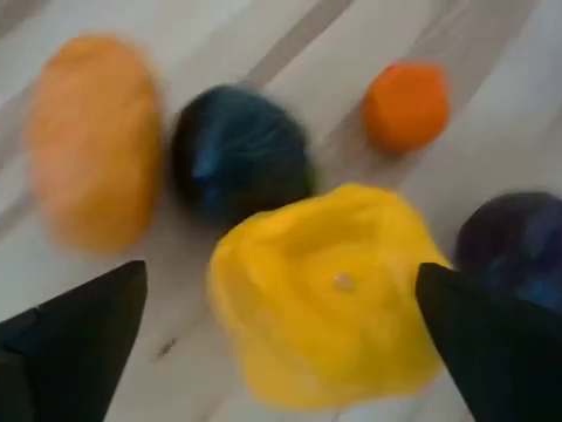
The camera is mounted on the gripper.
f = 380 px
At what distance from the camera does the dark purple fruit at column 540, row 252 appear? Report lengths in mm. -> Approx. 147 millimeters
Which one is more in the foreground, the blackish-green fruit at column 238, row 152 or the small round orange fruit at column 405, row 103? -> The blackish-green fruit
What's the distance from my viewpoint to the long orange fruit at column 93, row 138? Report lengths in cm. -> Approx. 13.0 centimeters
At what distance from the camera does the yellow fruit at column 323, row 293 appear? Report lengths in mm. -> Approx. 109 millimeters
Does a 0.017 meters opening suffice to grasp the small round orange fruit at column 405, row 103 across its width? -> Nope
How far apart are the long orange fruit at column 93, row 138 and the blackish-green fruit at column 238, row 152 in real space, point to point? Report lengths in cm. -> Approx. 5.0 centimeters
